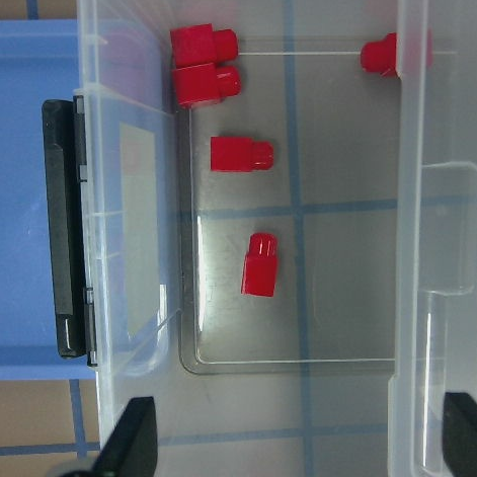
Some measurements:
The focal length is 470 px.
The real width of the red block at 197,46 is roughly 3.3 centimeters.
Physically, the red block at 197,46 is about 5.7 centimeters in length.
